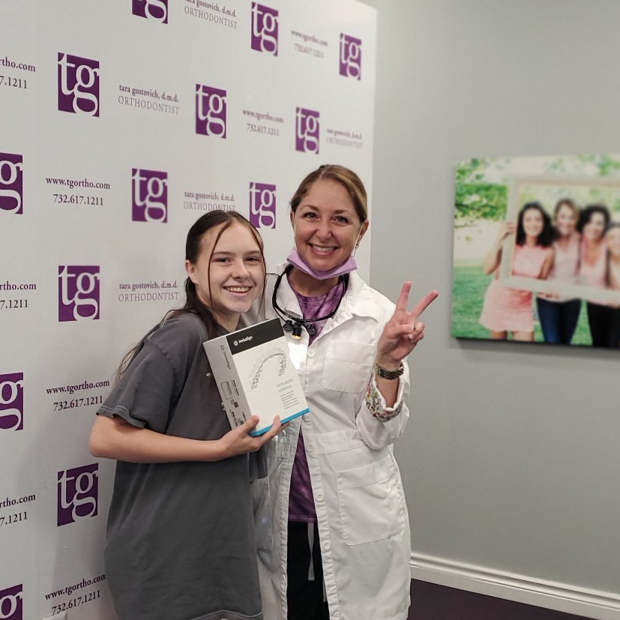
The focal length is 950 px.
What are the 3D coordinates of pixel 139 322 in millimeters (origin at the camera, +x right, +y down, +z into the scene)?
(-410, 31, 2283)

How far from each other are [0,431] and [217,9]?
120 centimetres

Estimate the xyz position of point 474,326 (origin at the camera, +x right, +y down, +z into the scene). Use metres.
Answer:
(0.74, 0.08, 4.28)

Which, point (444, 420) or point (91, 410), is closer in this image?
point (91, 410)

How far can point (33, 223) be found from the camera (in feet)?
6.61

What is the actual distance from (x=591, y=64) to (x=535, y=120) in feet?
1.05

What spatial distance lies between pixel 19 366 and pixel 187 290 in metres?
0.38

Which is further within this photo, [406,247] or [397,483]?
[406,247]

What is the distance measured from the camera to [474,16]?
4276 millimetres

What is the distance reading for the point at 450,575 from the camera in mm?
4355

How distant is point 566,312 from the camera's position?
13.3 feet

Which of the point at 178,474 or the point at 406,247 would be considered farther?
the point at 406,247

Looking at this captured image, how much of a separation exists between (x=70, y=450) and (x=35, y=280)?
1.29 feet

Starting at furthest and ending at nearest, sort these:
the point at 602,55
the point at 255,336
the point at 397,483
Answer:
the point at 602,55, the point at 397,483, the point at 255,336

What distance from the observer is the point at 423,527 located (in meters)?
4.47

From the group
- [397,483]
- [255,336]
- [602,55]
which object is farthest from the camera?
[602,55]

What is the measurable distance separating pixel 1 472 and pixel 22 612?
0.32 meters

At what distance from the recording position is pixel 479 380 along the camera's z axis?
431cm

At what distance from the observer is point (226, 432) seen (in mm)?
1996

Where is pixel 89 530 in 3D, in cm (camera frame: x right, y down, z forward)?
(-51, 51, 218)

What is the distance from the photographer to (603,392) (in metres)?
3.99

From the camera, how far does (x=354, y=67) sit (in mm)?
2950

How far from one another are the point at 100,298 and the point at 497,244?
2428 mm
